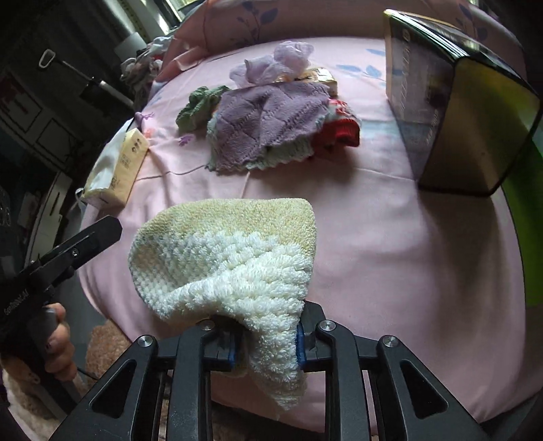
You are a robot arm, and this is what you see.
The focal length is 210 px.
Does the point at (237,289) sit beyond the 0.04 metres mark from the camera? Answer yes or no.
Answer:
yes
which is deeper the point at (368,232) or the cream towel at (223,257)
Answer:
the point at (368,232)
